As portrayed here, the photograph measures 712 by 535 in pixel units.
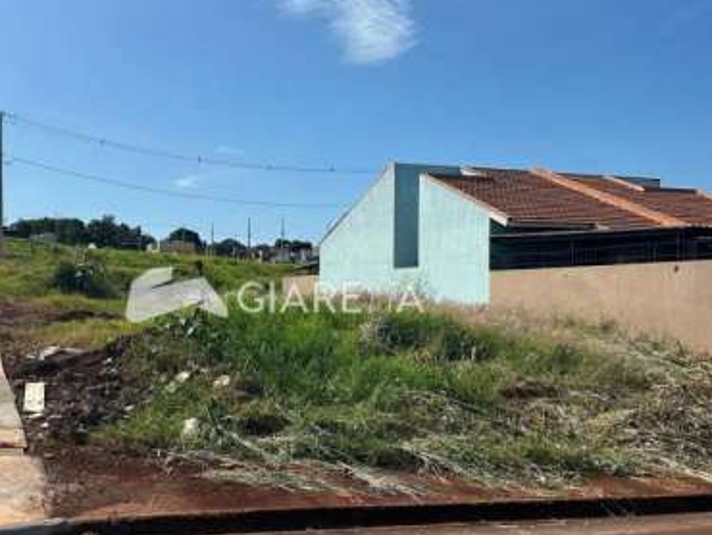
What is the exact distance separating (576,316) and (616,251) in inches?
217

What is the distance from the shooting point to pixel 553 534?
6065mm

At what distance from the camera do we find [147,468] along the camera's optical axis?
670cm

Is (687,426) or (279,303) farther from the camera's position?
(279,303)

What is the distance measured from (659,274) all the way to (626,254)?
6.39m

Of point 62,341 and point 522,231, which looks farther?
point 522,231

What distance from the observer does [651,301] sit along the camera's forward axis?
14.4m

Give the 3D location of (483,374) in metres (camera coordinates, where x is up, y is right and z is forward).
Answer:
(-1.19, 1.41, 9.71)

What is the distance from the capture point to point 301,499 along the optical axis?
608 centimetres

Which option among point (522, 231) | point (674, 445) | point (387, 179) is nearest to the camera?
point (674, 445)

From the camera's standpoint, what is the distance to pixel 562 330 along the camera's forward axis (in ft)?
44.6

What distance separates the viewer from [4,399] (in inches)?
370

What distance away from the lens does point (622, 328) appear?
14.6 meters

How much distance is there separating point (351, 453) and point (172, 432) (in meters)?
1.59

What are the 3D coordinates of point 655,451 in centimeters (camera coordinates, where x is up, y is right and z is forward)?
(-170, 274, 817)

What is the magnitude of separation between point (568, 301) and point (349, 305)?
13.8 feet

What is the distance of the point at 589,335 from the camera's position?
13.2 meters

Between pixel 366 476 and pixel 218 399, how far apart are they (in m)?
2.16

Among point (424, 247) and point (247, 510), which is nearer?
point (247, 510)

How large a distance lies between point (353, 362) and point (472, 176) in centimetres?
1917

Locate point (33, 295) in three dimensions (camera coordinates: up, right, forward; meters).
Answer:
(-0.83, -9.66, 24.98)

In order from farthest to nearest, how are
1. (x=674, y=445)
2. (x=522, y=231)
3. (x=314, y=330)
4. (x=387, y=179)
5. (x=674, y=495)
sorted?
(x=387, y=179) > (x=522, y=231) > (x=314, y=330) > (x=674, y=445) > (x=674, y=495)

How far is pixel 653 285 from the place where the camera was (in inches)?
566
